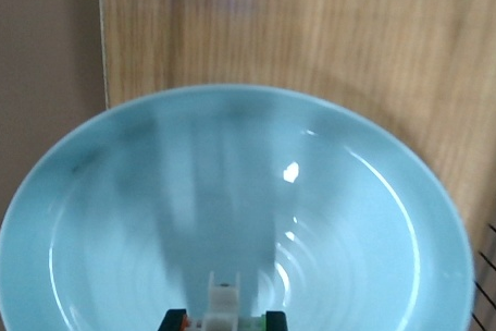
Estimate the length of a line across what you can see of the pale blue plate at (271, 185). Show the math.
Real size ≈ 17.1 cm
Edge pixels: (3, 224), (468, 246)
Size in the image = sqrt((468 - 3)^2 + (246 - 224)^2) = 466 px
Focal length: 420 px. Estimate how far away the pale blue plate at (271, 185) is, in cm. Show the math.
Depth = focal length * real size / size in the image = 420 * 17.1 / 466 = 15.4 cm
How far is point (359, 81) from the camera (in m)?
0.153
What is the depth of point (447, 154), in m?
0.164
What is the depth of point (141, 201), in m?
0.167
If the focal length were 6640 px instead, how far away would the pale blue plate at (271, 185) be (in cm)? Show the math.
Depth = focal length * real size / size in the image = 6640 * 17.1 / 466 = 243.7 cm
